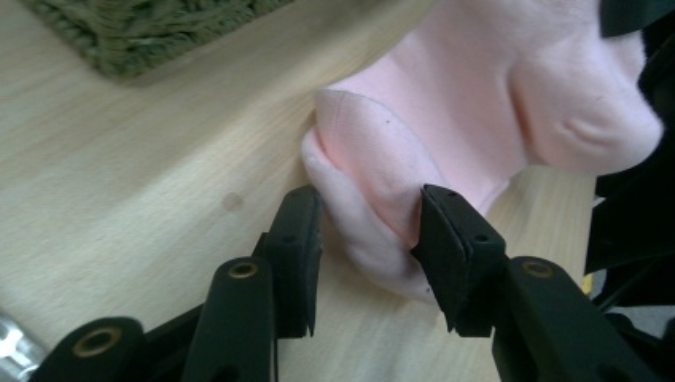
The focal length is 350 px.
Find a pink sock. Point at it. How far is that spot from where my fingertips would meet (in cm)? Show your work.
Where the fingertips would meet: pixel (367, 214), depth ~ 11.4 cm
Pink sock: pixel (478, 96), depth ~ 12.7 cm
Forward = object depth - fingertip depth = 12.7 - 11.4 = 1.3 cm
Right of the fingertips ~ 4.2 cm
Down from the fingertips ~ -4.3 cm
Straight-line distance = sqrt(forward**2 + right**2 + down**2) = sqrt(1.3**2 + 4.2**2 + (-4.3)**2) = 6.1 cm
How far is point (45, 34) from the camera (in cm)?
9.8
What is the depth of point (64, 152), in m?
0.090
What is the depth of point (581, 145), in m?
0.114
